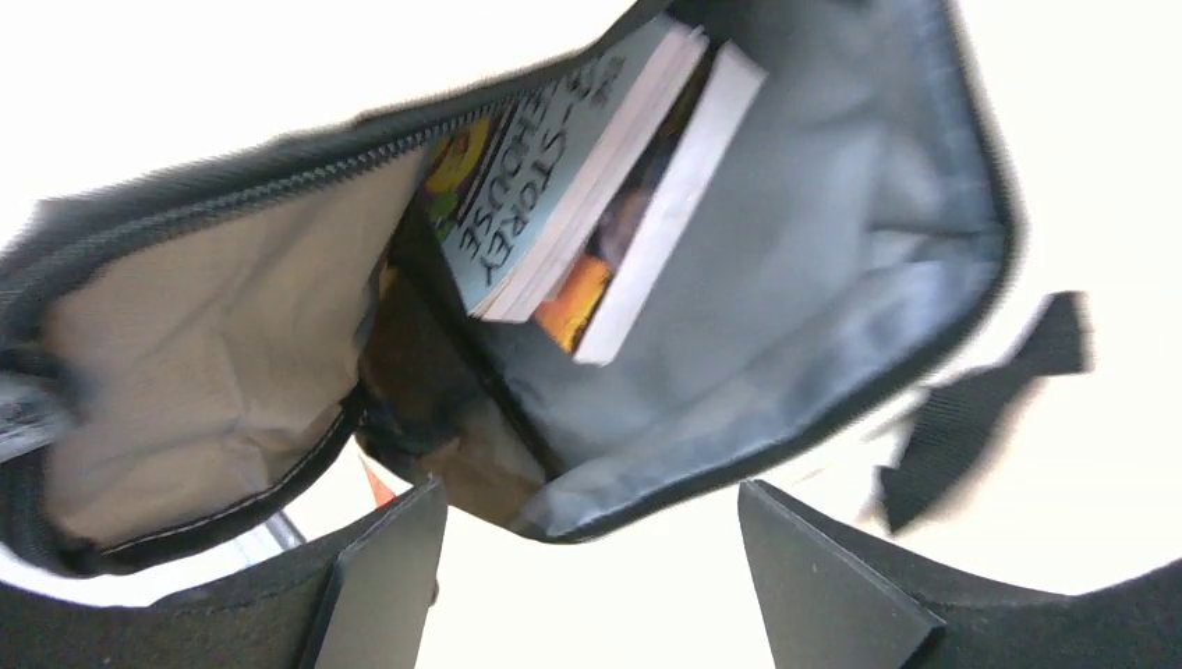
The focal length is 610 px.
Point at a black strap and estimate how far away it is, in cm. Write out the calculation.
Position in the image: (958, 417)
Opposite edges: (883, 492), (1079, 317)
Size in the image = √((1079 - 883)² + (492 - 317)²) = 263 px
Actual size ≈ 8.0 cm
Distance from the camera = focal length × actual size / size in the image = 610 × 8.0 / 263 = 18.6 cm
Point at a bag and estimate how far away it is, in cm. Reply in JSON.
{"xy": [236, 328], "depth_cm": 17.9}
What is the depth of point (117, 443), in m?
0.156
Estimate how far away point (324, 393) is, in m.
0.231
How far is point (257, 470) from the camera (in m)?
0.207
